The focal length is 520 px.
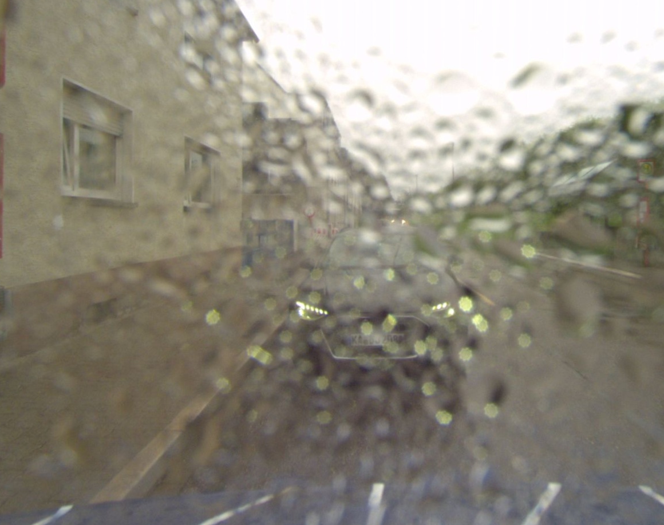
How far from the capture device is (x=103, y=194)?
8.16 m

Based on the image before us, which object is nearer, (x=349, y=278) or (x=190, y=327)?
(x=349, y=278)

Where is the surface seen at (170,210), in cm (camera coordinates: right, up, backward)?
(-279, 94, -947)

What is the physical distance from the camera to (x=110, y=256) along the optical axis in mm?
7437

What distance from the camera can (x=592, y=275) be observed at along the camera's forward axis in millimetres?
13346

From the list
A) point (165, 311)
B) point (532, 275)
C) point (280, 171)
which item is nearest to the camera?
point (165, 311)

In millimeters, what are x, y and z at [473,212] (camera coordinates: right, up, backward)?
(13379, 4716, -47377)

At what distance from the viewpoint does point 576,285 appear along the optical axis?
12.5 m

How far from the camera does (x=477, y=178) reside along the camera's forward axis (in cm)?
4681

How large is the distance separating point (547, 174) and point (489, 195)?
16.7 metres

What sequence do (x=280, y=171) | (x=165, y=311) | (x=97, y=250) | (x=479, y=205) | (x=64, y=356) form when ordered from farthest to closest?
(x=479, y=205) → (x=280, y=171) → (x=165, y=311) → (x=97, y=250) → (x=64, y=356)

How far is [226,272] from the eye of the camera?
12.9m

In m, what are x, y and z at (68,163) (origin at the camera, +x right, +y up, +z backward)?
(-3.23, 1.25, -6.75)

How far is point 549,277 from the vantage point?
14.5 metres

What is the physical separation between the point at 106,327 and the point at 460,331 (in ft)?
16.3

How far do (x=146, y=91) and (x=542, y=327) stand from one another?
710 centimetres

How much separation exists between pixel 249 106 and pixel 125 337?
2583cm

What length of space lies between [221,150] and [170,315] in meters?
5.08

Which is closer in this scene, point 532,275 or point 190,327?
point 190,327

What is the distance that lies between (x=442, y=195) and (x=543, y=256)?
56.4 meters

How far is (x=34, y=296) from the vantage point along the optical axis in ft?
19.2

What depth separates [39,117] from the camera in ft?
19.2

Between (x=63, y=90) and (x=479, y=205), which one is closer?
(x=63, y=90)
